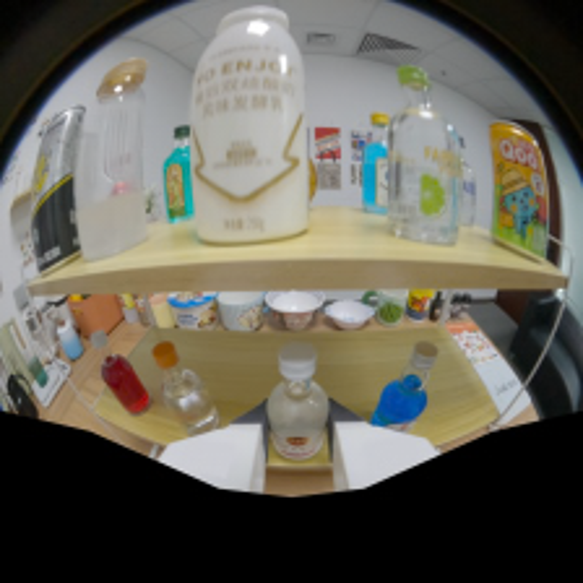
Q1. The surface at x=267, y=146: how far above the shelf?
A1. 20.7 centimeters

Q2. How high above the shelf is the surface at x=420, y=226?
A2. 17.7 centimeters

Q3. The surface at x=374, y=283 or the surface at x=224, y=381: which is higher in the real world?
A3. the surface at x=374, y=283

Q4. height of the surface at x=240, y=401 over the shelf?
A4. 0.0 centimeters

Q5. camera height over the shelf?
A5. 19.0 centimeters

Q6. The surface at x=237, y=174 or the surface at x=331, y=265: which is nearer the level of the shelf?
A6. the surface at x=331, y=265

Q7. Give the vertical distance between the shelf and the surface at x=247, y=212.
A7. 18.2 centimeters

